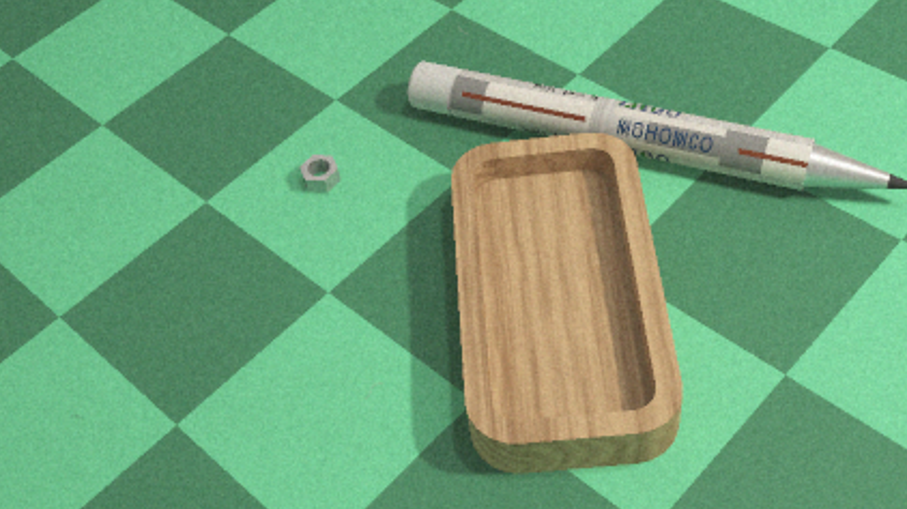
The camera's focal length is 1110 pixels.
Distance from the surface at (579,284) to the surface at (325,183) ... 7.9 centimeters
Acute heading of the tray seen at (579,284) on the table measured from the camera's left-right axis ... 87 deg
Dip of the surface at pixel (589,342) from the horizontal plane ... 0 deg
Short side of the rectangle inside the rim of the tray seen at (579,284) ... 3.6 centimeters
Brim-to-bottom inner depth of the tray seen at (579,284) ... 0.8 centimeters
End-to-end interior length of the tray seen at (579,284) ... 7.9 centimeters
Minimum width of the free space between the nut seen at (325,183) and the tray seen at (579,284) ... 3.5 centimeters
